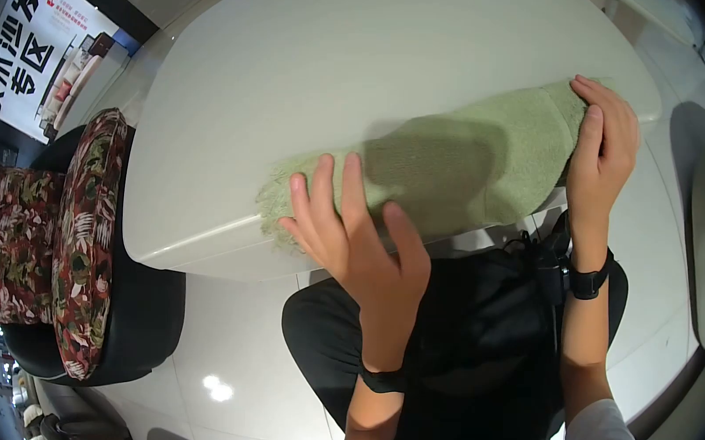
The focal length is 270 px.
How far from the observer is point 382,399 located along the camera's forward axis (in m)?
0.29

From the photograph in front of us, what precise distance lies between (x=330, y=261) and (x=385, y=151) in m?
0.10

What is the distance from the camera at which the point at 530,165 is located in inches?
7.52

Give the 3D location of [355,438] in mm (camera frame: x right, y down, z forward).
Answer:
(7, 309, 291)

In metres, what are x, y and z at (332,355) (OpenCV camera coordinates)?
(-0.029, 0.198, 0.359)

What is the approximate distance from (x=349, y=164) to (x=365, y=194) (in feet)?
0.09

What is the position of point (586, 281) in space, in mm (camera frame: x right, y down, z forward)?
(266, 67, 214)

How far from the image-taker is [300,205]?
0.21m

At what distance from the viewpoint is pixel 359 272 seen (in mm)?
211

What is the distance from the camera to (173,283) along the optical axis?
71.3cm

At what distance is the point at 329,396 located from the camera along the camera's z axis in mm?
387

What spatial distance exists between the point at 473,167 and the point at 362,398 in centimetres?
30.9

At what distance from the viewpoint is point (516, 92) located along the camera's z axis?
18.0cm

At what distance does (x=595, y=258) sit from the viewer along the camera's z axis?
0.20 meters

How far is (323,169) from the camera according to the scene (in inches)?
8.13
